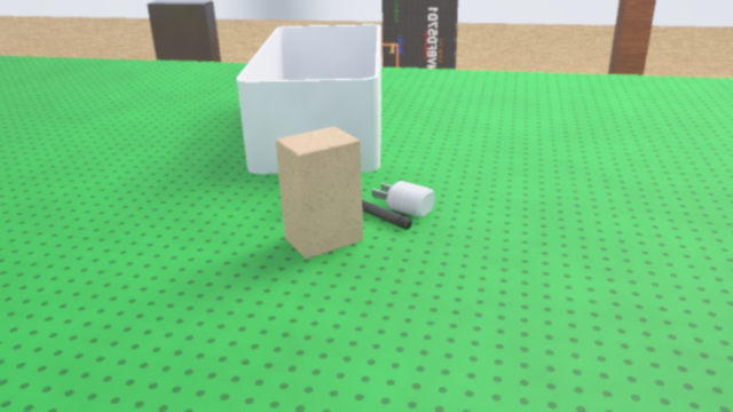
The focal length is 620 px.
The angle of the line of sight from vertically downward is 64 deg.
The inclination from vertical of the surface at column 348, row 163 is 0 deg.
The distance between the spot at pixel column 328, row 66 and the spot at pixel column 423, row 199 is 35.2 cm.
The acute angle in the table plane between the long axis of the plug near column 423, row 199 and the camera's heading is 54 deg.
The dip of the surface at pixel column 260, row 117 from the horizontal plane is 90 deg.
